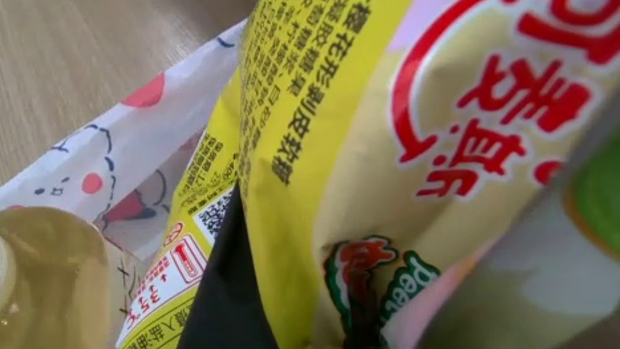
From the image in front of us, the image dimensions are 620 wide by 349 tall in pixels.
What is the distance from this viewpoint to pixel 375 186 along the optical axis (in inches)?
2.22

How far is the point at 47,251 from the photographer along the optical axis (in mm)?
123

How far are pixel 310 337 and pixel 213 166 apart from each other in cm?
6.5

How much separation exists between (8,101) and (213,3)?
7.48 inches

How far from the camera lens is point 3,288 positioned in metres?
0.107

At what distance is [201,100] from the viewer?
230 millimetres

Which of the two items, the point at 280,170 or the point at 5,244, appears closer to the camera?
the point at 280,170

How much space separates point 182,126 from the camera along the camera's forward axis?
233mm

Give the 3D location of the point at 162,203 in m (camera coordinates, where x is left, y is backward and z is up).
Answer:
(0.090, -0.259, -0.018)

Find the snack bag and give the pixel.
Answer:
(379,138)

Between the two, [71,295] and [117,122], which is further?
[117,122]

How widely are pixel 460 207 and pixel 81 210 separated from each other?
0.215 metres

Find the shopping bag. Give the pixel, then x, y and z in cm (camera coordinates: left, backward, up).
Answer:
[100,165], at (10.9, -21.6, 0.5)

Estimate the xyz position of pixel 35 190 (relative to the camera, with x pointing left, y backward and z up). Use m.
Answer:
(0.139, -0.207, -0.008)

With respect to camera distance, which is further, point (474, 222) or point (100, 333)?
point (100, 333)

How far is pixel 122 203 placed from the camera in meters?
0.247

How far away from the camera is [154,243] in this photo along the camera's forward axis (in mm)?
252

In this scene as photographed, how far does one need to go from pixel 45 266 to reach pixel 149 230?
136 mm

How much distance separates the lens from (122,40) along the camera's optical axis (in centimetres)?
36.1
